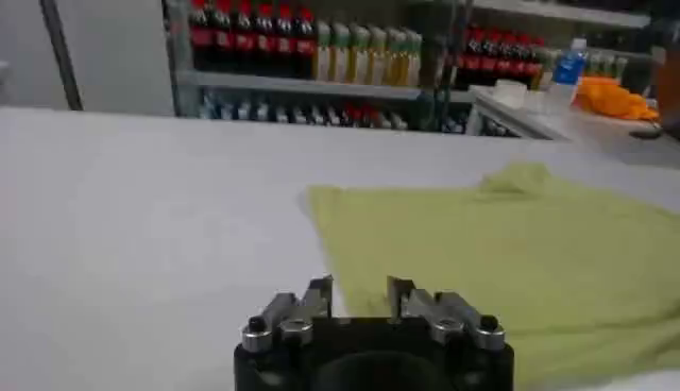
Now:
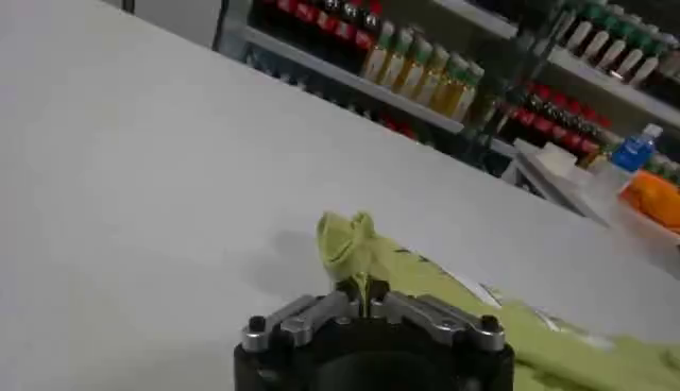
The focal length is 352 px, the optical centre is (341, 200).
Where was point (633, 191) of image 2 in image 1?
[582, 95]
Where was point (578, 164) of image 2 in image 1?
[529, 88]
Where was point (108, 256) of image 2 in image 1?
[246, 304]
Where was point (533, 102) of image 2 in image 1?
[473, 47]
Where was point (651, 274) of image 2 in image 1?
[610, 168]
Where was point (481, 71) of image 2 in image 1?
[419, 36]
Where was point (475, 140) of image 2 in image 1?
[435, 99]
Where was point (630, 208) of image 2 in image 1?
[582, 112]
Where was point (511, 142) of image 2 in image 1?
[466, 90]
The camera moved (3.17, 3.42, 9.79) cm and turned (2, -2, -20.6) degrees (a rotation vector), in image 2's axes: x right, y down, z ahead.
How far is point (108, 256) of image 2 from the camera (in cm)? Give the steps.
In image 1: (246, 304)
Lens distortion: small
Corrected for the turn = (246, 304) rotated by (-2, 2, 20.6) degrees = (225, 278)
Shift in x = 225 - 108 = 117 px
Pixels from centre = 225 - 341 = -116 px
Depth = (focal length · move right - pixels from centre · move ahead) / shift = (352 · 3.17 - (-116) · 9.79) / 117 = (1115.84 - (-1135.64)) / 117 = 2251.48 / 117 = 19.2 cm
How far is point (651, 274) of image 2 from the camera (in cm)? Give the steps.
In image 1: (610, 168)
Lens distortion: small
Corrected for the turn = (610, 168) rotated by (-2, 2, 20.6) degrees = (622, 281)
Shift in x = 622 - 651 = -29 px
Pixels from centre = 622 - 341 = 281 px
Depth = (focal length · move right - pixels from centre · move ahead) / shift = (352 · 3.17 - 281 · 9.79) / (-29) = (1115.84 - 2750.99) / (-29) = -1635.15 / (-29) = 56.4 cm
